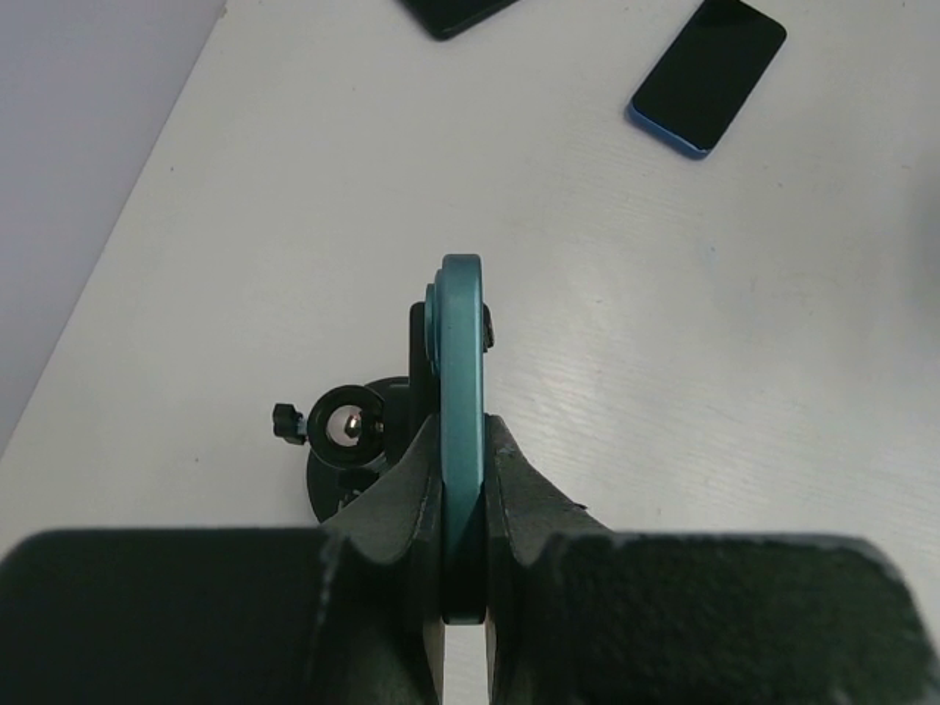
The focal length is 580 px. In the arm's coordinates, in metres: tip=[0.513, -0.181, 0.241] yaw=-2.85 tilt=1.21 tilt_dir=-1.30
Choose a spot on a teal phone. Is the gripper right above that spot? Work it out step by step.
Teal phone: pixel (463, 367)
Going straight down, the gripper lands at: (467, 427)
Gap right in the image ≈ -0.003 m
Gap up in the image ≈ 0.002 m
Image right, in the arm's axes = (cos(yaw), sin(yaw)) = (cos(-2.85), sin(-2.85)) = (-0.958, -0.287)
Image up, in the arm's axes = (-sin(yaw), cos(yaw)) = (0.287, -0.958)
Move = gap right × image right + gap up × image up = -0.003 × (-0.958, -0.287) + 0.002 × (0.287, -0.958) = (0.003, -0.001) m
Goal = tip + move = (0.513, -0.181) + (0.003, -0.001) = (0.516, -0.182) m
Distance to move = √(0.003² + (-0.001)²) = 0.003 m
Lined up (within 0.02 m)? 0.003 < 0.02, so yes
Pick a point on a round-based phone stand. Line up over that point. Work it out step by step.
Round-based phone stand: pixel (353, 429)
Going straight down, the gripper lands at: (467, 427)
Gap right in the image ≈ -0.035 m
Gap up in the image ≈ 0.007 m
Image right, in the arm's axes = (cos(yaw), sin(yaw)) = (cos(-2.85), sin(-2.85)) = (-0.958, -0.287)
Image up, in the arm's axes = (-sin(yaw), cos(yaw)) = (0.287, -0.958)
Move = gap right × image right + gap up × image up = -0.035 × (-0.958, -0.287) + 0.007 × (0.287, -0.958) = (0.036, 0.003) m
Goal = tip + move = (0.513, -0.181) + (0.036, 0.003) = (0.549, -0.178) m
Distance to move = √(0.036² + 0.003²) = 0.036 m
Lined up already (within 0.02 m)? 0.036 ≥ 0.02, so no
